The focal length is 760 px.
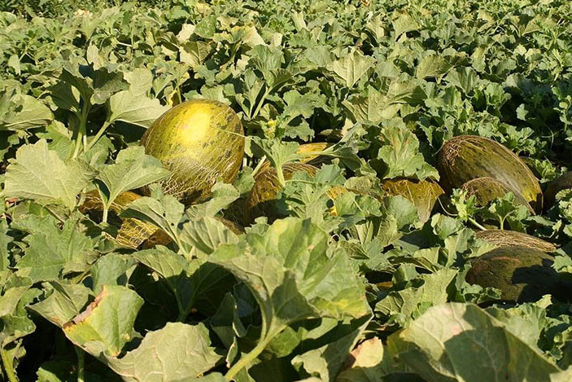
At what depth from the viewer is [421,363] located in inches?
48.5

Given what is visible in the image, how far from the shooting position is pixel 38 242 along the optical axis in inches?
76.3

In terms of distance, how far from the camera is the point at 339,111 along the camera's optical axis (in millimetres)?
4014

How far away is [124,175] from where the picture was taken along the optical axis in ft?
7.76

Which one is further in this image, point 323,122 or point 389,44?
point 389,44

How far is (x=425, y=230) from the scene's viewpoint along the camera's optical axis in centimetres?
224

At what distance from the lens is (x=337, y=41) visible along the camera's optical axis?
5.49 metres

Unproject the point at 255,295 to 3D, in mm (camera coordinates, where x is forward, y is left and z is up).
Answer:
(1304, 52, -176)

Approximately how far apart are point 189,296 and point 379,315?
43 cm

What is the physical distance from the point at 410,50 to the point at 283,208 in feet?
11.0

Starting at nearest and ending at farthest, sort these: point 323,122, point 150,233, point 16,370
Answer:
point 16,370 → point 150,233 → point 323,122

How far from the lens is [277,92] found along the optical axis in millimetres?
4400

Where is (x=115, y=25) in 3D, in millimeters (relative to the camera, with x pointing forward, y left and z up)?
(6364, 1407, 1371)

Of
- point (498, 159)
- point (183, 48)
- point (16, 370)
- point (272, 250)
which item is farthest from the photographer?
point (183, 48)

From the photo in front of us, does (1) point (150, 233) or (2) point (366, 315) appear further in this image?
(1) point (150, 233)

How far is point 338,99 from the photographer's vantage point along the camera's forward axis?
412 centimetres

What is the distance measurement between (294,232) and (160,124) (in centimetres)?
261

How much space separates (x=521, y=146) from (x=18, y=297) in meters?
3.00

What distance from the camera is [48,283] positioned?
5.84 ft

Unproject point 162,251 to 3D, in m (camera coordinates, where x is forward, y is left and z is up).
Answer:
(1.70, 0.27, -0.13)

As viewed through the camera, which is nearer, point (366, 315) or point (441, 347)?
point (441, 347)

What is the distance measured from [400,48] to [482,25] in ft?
6.43

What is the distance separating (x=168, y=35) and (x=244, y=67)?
1368mm
